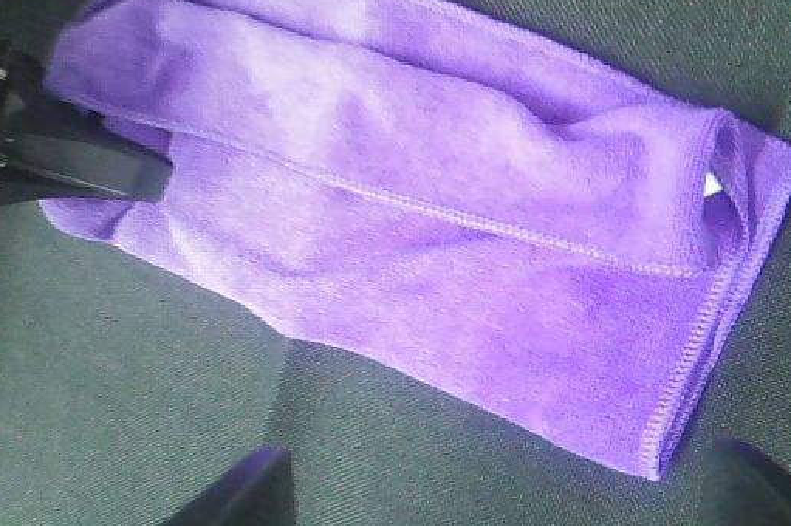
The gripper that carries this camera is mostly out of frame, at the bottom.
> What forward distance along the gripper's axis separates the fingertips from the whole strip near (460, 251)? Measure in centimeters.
16.2 cm.
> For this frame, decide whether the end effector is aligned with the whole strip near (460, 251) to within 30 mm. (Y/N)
Y.
